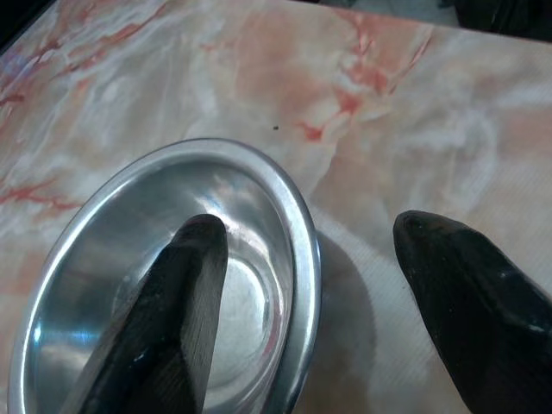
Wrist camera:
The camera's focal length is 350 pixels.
How far off is the point at column 328, row 118 from whoever took this picture? Tell me briefly. 16.5 centimetres from the camera.
Give the depth of the point at column 255, row 264 relative to the camera. Tell me briefly. Close to 13.7 centimetres.
Quick one: depth of the point at column 222, row 209? Tell me briefly. Somewhere near 14.2 centimetres.
